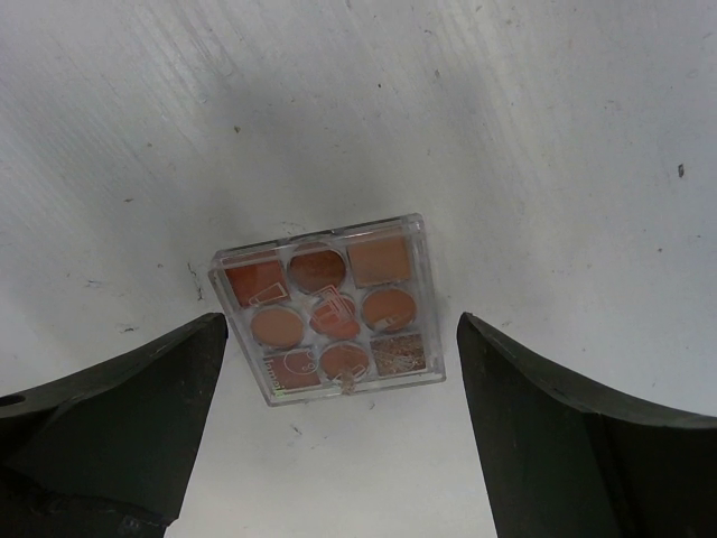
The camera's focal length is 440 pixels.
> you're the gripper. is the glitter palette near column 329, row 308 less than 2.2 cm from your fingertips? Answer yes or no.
yes
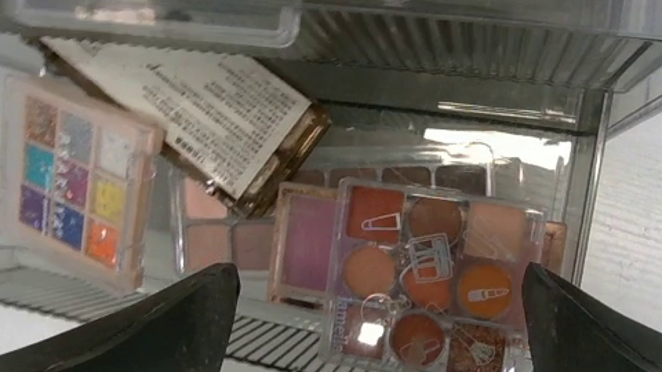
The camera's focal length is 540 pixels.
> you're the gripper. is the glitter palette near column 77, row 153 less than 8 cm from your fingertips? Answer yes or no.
no
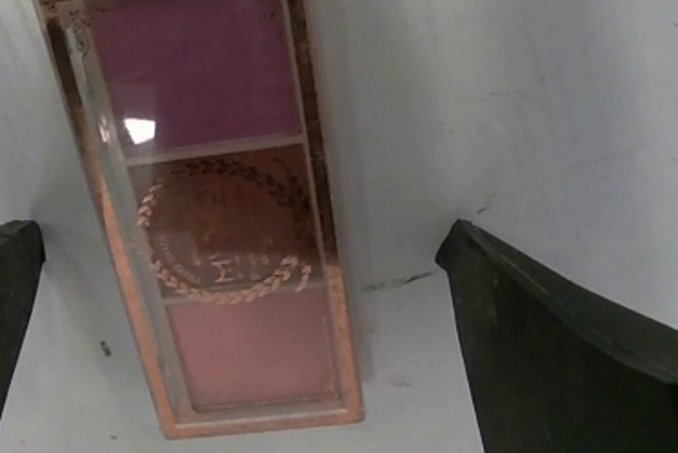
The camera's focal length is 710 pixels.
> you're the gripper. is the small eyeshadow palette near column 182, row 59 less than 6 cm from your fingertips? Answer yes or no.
yes
